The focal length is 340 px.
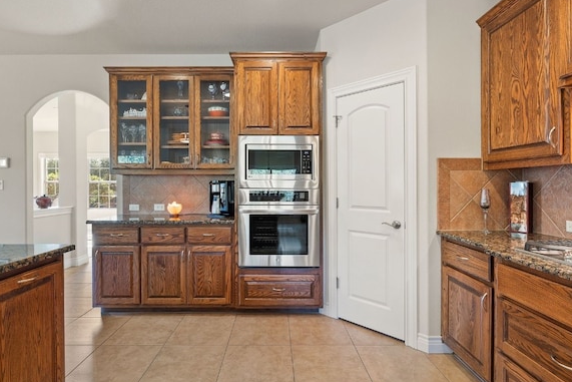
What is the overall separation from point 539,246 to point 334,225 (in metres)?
1.55

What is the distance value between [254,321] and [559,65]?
278cm

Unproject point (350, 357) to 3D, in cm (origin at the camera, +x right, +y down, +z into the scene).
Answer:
(45, 118, 240)

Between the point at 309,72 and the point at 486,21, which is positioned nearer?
the point at 486,21

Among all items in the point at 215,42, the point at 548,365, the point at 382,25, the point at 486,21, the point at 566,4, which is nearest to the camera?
the point at 548,365

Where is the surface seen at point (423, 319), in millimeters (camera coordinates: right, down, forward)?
(1016, 951, 2514)

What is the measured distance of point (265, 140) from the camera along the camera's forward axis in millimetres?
3100

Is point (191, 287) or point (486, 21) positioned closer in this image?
point (486, 21)

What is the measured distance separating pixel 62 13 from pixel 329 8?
2279 millimetres

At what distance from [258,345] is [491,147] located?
7.23ft

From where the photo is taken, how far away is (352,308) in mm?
2955

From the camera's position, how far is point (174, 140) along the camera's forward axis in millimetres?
3498

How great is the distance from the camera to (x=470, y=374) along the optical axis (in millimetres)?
2198

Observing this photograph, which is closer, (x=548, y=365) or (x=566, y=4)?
(x=548, y=365)

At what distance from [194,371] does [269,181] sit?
162cm

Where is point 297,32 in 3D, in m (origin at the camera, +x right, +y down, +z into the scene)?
(0.10, -1.54, 3.27)

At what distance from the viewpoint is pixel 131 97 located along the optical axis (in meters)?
3.48

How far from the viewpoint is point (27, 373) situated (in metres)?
1.45

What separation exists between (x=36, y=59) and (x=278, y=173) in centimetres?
311

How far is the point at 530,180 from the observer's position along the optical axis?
244cm

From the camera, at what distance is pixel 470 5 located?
98.2 inches

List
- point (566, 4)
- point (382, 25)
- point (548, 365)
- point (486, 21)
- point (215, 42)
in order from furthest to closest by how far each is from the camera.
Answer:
point (215, 42), point (382, 25), point (486, 21), point (566, 4), point (548, 365)

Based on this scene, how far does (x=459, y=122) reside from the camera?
8.20 ft
